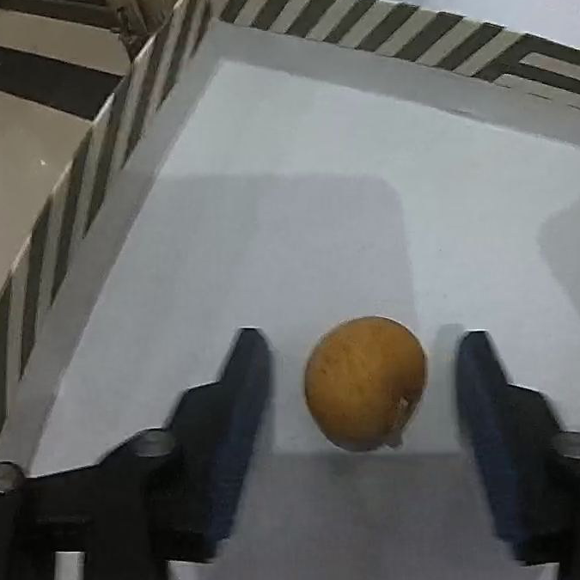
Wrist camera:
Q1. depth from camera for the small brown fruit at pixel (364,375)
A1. 10.9cm

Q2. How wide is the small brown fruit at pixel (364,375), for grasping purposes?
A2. 2.7cm

